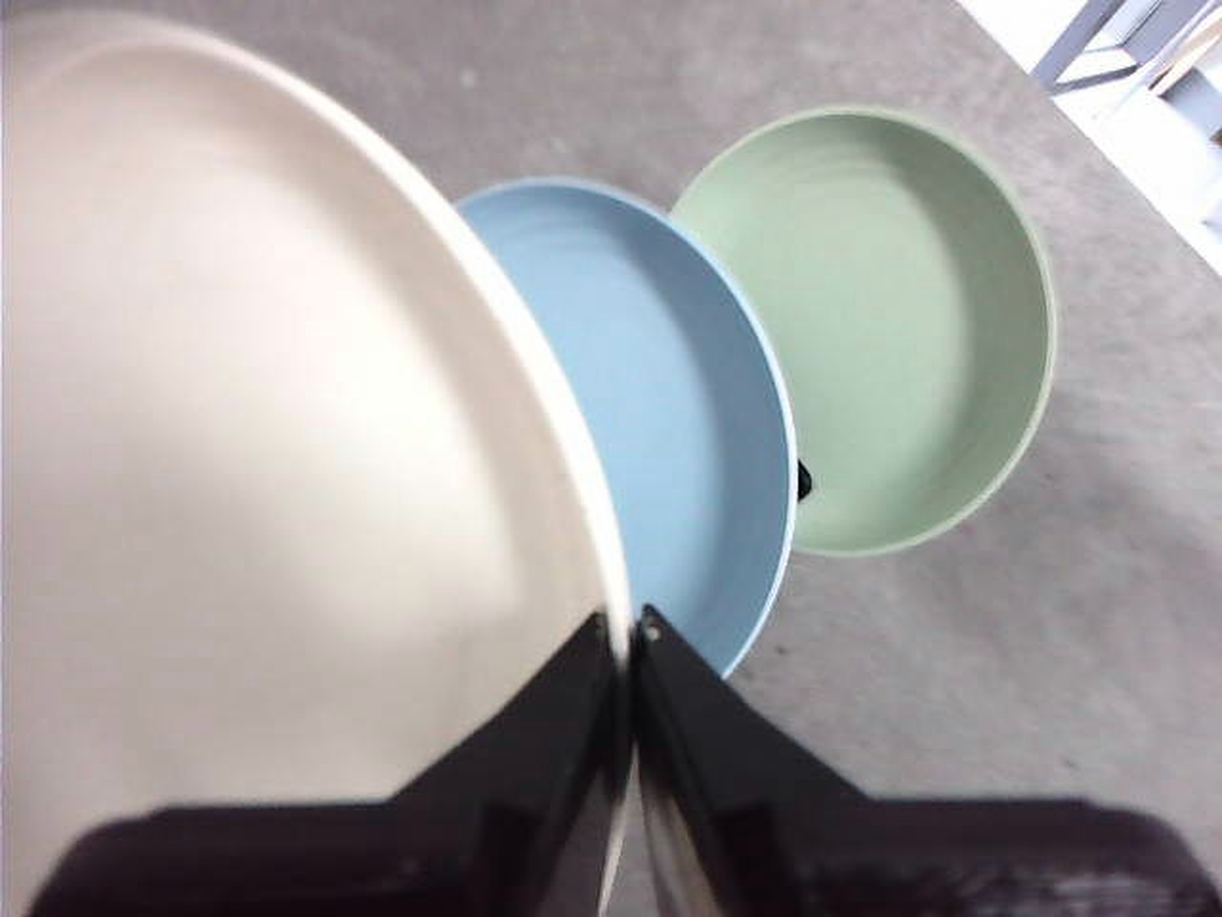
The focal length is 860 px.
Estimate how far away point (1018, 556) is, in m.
0.522
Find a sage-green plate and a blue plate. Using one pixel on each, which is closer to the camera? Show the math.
Sage-green plate: at (884, 258), depth ≈ 40.9 cm
Blue plate: at (659, 344), depth ≈ 32.0 cm
Depths: 32.0 < 40.9
Answer: blue plate
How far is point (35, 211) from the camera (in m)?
0.153
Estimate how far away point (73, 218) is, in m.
0.153
